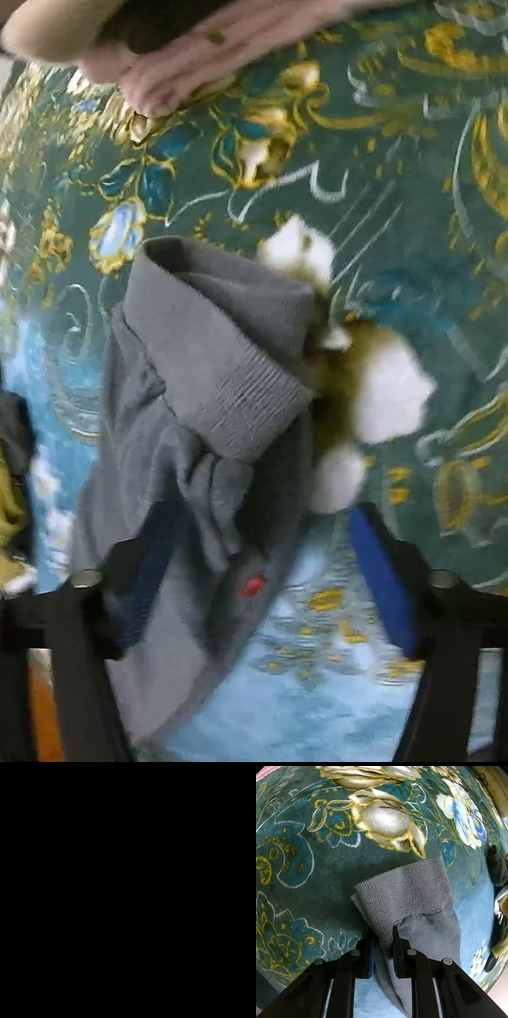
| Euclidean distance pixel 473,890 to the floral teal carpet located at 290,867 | 0.281 m |
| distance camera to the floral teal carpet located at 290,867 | 0.099 m |
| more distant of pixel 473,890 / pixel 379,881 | pixel 473,890 |
